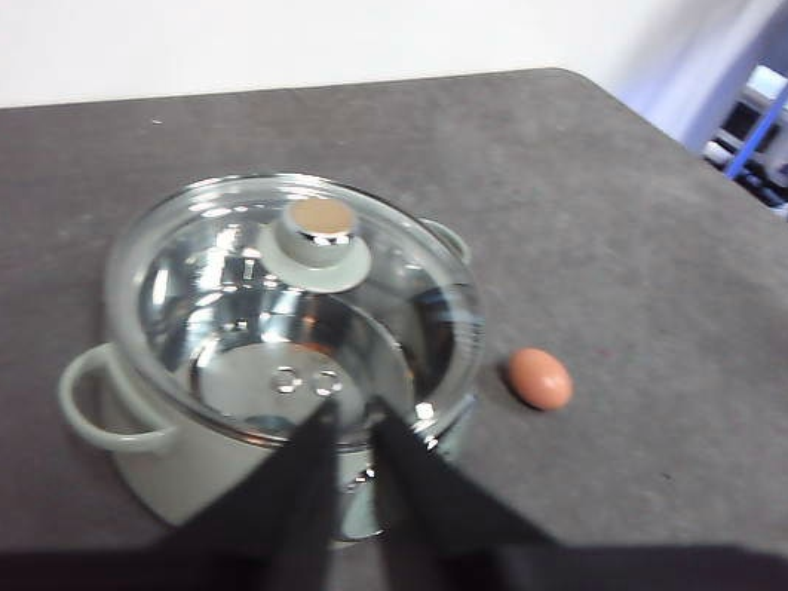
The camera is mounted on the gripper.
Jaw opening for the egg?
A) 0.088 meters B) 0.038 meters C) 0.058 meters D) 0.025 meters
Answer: C
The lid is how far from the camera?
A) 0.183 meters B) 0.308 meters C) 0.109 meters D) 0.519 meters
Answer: D
